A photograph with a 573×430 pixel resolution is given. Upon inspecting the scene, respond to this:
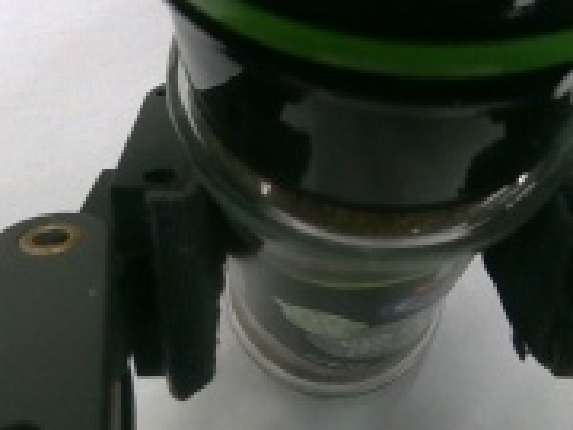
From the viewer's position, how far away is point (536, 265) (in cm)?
7.0

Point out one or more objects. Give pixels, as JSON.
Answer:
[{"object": "small glass jar", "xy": [348, 294]}]

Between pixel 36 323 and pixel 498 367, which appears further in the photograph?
pixel 498 367

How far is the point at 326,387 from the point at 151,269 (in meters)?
0.065

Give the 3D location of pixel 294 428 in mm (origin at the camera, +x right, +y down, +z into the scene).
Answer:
(2, 40, 130)

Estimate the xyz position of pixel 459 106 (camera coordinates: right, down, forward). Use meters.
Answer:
(0.010, -0.006, 0.039)

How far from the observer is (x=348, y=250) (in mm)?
58

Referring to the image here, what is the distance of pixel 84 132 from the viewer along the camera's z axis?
158 millimetres

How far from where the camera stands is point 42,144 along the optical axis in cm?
15.6

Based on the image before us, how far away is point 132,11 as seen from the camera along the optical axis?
0.568ft

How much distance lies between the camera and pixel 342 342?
90 mm

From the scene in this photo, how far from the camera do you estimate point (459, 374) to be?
0.134m

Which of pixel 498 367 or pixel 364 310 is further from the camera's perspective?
pixel 498 367

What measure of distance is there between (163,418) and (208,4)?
0.108 metres

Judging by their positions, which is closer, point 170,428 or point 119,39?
point 170,428

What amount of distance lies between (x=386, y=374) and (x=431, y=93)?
93mm

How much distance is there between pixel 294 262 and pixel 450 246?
15 millimetres

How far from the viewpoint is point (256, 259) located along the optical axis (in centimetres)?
7.3
